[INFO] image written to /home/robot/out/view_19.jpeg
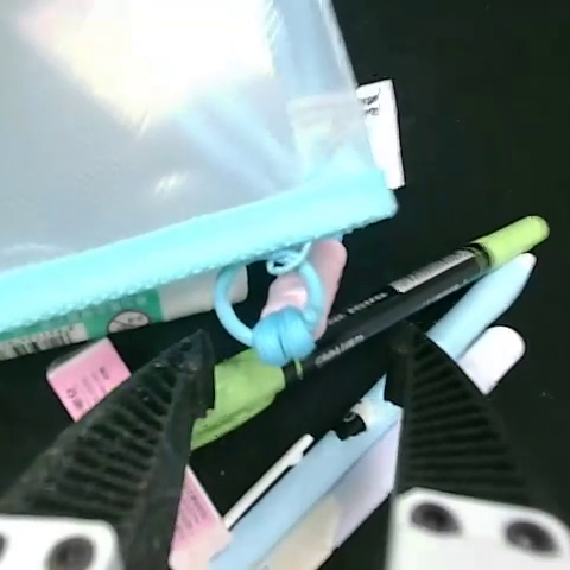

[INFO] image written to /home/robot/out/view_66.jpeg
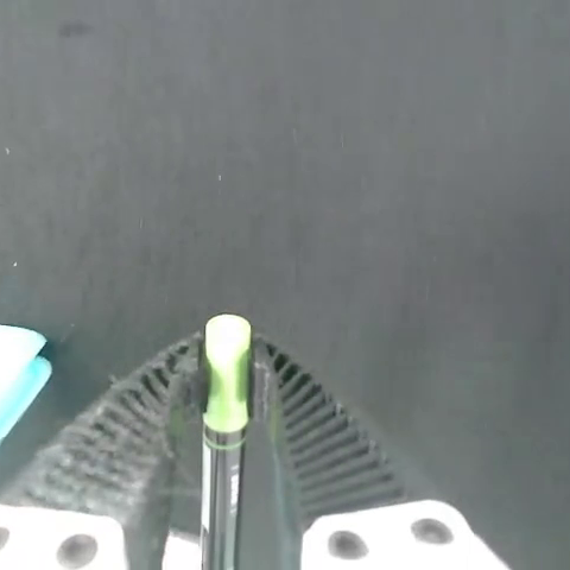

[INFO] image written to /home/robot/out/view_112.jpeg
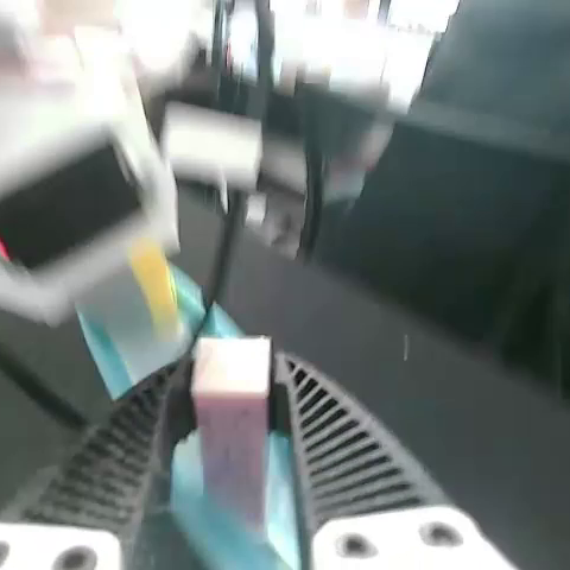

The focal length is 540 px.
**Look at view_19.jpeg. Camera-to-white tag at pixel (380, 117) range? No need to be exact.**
16 centimetres

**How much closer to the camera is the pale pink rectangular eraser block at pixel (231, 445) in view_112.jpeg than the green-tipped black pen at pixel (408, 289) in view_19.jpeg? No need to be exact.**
2 centimetres

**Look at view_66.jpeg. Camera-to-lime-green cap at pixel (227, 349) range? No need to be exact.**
12 centimetres

